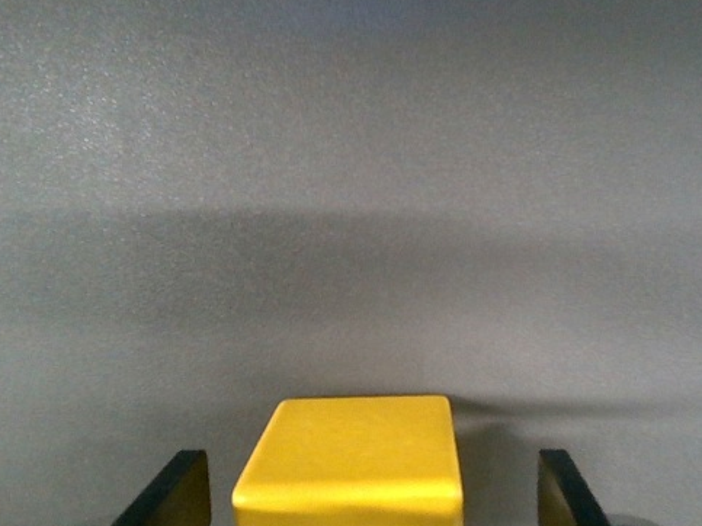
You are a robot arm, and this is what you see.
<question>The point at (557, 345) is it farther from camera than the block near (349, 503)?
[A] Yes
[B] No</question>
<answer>A</answer>
